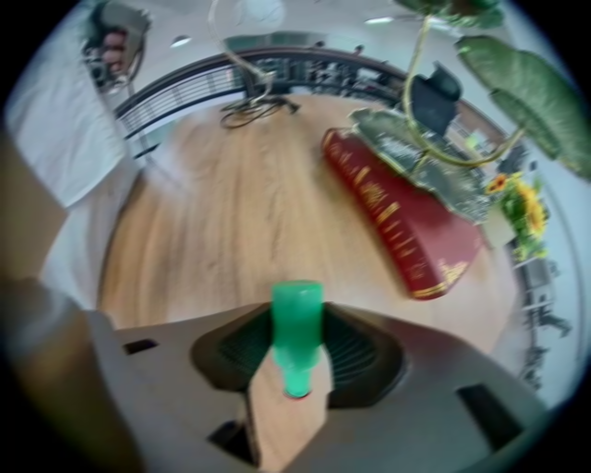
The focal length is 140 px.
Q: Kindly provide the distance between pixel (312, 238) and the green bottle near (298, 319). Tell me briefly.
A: 9.9 centimetres or so.
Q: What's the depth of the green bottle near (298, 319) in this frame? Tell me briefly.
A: Its depth is about 8.6 centimetres.
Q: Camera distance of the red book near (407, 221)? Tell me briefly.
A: I'd say 12.3 centimetres.
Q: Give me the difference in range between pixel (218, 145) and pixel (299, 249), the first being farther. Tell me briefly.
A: Close to 10.0 centimetres.
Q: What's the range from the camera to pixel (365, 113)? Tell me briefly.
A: Around 17.0 centimetres.
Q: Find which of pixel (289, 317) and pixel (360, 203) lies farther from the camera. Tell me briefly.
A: Pixel (360, 203).
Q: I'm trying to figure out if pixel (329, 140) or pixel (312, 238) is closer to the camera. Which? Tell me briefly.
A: Closer: pixel (312, 238)
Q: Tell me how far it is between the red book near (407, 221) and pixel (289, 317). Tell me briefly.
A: Around 14.3 centimetres, point to point.
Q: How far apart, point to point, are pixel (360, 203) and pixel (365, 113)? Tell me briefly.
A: Just about 15.5 centimetres.
